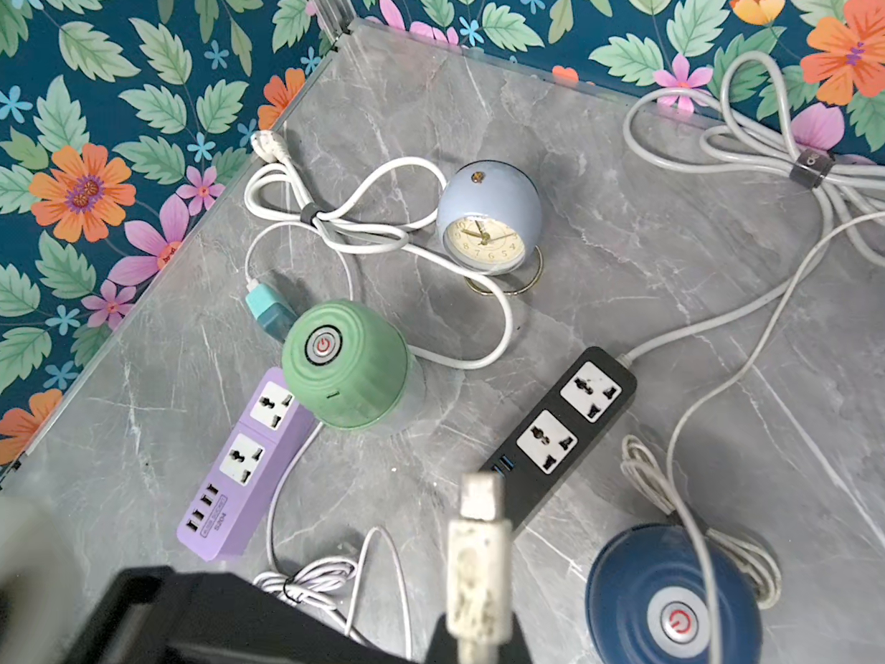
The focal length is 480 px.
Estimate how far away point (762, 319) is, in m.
0.389
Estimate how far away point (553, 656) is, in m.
0.345
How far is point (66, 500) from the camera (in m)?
0.490
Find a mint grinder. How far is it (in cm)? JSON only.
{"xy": [346, 361], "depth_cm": 33.5}
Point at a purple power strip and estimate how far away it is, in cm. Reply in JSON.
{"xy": [240, 459], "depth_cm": 42.3}
